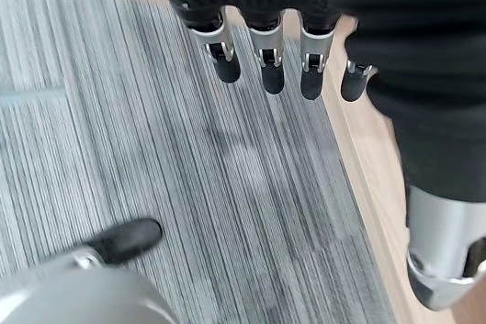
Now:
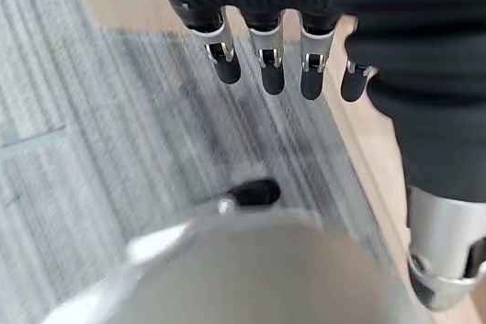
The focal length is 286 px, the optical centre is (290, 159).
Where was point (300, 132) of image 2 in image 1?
[297, 130]
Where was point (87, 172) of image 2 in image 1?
[79, 133]
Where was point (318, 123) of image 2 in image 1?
[315, 120]
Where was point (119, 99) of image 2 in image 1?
[122, 67]
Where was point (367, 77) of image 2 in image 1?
on the gripper
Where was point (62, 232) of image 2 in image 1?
[43, 190]
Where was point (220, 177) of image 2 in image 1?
[213, 158]
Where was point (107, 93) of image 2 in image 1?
[111, 59]
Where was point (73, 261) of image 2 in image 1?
[49, 221]
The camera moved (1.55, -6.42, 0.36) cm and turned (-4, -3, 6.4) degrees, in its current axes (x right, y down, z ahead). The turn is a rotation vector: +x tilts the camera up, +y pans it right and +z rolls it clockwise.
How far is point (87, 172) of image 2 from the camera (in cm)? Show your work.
Same point in image 1: (79, 133)
Lens distortion: small
Corrected for the turn = (79, 133) rotated by (4, 3, -6.4) degrees = (98, 136)
Disparity in y = 136 - 172 = -36 px
Pixels from centre = 136 - 159 = -23 px
Depth = (focal length · move down - pixels from centre · move ahead) / disparity = (286 · (-6.42) - (-23) · 0.36) / (-36) = (-1836.12 - (-8.28)) / (-36) = -1827.84 / (-36) = 50.8 cm
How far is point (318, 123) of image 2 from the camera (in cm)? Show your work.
Same point in image 1: (315, 120)
Lens distortion: small
Corrected for the turn = (315, 120) rotated by (4, 3, -6.4) degrees = (325, 96)
Disparity in y = 96 - 123 = -27 px
Pixels from centre = 96 - 159 = -63 px
Depth = (focal length · move down - pixels from centre · move ahead) / disparity = (286 · (-6.42) - (-63) · 0.36) / (-27) = (-1836.12 - (-22.68)) / (-27) = -1813.44 / (-27) = 67.2 cm
